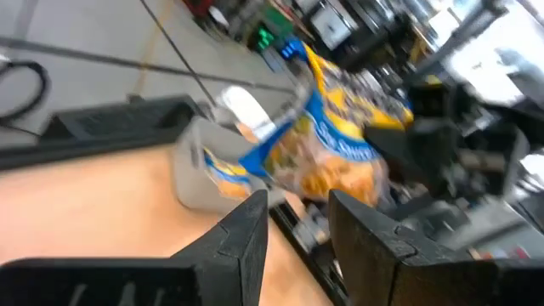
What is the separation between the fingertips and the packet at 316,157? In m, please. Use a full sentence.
The packet at 316,157 sits 0.096 m from the gripper's fingertips.
